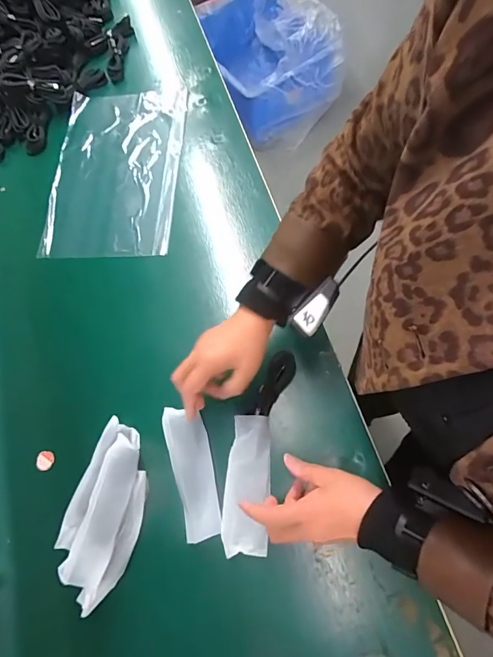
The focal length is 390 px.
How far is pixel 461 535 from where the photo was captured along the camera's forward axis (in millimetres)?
331

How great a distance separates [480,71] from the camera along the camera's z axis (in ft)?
0.590

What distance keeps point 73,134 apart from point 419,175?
0.705 meters

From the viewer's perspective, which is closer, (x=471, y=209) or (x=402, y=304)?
(x=471, y=209)

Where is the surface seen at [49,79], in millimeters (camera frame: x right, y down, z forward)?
(-359, -454, 717)

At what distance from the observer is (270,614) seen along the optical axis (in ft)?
1.775

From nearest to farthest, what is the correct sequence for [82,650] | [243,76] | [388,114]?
[388,114] → [82,650] → [243,76]

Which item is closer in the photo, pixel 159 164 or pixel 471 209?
pixel 471 209

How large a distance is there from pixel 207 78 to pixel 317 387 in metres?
0.613

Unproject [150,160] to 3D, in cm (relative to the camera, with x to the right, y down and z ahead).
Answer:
(-16.8, -29.4, 68.7)

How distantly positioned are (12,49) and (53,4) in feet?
0.423

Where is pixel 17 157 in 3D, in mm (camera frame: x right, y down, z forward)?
(-420, -313, 720)

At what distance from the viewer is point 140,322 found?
65.0 cm

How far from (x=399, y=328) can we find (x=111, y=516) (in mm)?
396

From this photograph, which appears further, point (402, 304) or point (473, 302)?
point (402, 304)

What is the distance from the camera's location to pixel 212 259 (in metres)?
0.601

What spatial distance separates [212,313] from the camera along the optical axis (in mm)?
584

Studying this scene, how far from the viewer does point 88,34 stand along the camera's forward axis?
77.7 cm

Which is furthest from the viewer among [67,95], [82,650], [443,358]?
[67,95]

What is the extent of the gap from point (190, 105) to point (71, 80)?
23.4 centimetres

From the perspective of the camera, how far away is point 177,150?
684 mm

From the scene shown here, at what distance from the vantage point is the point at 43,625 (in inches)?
19.45

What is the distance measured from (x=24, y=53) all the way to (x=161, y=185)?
14.67 inches
